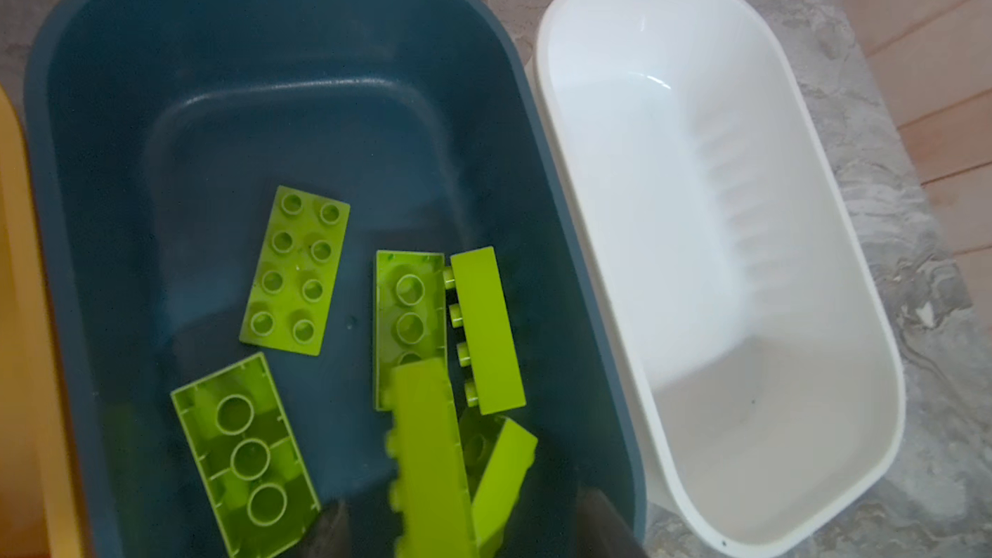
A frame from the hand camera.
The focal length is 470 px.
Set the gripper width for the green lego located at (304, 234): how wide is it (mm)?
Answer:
Looks like 31 millimeters.
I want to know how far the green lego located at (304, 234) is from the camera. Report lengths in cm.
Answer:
About 20.1 centimeters from the camera.
